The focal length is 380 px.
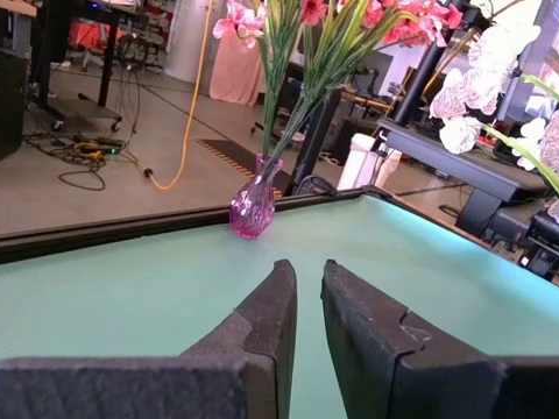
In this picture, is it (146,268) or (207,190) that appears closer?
(146,268)

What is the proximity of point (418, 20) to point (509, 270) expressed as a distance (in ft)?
1.815

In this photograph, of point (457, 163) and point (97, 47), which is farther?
point (97, 47)

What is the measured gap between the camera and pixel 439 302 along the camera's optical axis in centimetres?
52.2

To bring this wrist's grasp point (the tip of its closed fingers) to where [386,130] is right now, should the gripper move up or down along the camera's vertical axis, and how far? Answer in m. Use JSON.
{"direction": "up", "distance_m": 0.262}

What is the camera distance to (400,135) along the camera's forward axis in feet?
3.707

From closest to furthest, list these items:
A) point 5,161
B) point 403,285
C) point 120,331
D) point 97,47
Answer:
point 120,331
point 403,285
point 5,161
point 97,47

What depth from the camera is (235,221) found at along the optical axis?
1.659 ft

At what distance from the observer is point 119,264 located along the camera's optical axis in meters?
0.377

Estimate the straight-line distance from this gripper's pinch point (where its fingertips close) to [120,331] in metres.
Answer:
0.252

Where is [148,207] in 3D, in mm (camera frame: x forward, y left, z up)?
(2212, 772, 10)

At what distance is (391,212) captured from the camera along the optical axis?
0.810 meters

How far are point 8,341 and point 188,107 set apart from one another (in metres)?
4.845

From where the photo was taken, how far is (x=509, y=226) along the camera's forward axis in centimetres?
93.4

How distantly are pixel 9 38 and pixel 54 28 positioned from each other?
13.90 inches

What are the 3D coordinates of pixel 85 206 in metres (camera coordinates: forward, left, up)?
(2.006, 1.040, 0.015)

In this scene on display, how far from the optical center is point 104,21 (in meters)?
2.830

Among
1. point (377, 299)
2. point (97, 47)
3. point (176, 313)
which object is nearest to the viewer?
point (377, 299)

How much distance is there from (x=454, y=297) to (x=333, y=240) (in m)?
0.195

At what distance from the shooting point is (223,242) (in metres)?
0.483

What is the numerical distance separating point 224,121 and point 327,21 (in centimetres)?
447.7

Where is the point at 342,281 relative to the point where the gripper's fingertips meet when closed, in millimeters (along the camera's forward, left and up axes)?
(-18, -6, 3)

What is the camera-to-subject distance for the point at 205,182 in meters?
2.845

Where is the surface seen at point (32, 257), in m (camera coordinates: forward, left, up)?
(0.345, 0.230, -0.045)

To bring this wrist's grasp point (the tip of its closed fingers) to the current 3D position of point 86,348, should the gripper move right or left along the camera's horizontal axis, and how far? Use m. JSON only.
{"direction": "left", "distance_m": 0.155}

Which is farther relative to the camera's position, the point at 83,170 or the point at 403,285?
the point at 83,170

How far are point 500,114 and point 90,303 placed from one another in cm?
100.9
